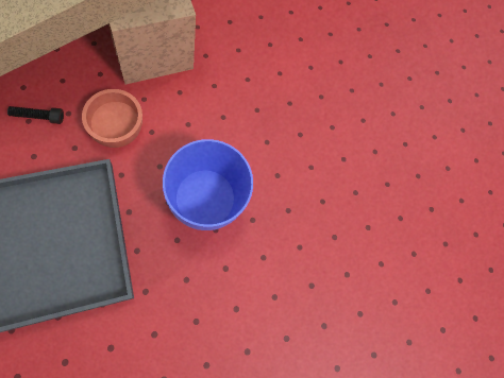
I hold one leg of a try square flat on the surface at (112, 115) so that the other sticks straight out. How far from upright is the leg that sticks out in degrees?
around 0 degrees

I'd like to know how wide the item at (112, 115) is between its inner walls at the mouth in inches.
around 1.1 inches

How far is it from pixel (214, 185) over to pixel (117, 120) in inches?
around 2.8 inches

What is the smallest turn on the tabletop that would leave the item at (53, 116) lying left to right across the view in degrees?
around 3 degrees

